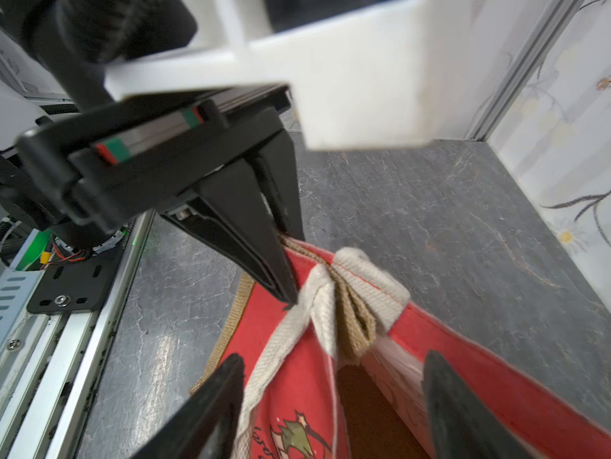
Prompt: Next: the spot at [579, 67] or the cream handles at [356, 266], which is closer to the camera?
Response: The cream handles at [356, 266]

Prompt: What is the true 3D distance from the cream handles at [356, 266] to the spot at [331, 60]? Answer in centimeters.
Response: 8.5 centimeters

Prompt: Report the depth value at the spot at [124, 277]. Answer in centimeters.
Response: 35.5 centimeters

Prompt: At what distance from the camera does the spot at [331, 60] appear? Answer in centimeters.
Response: 4.2 centimeters

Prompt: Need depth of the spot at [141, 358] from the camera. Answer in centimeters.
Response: 30.9 centimeters

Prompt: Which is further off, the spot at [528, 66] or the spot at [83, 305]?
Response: The spot at [528, 66]

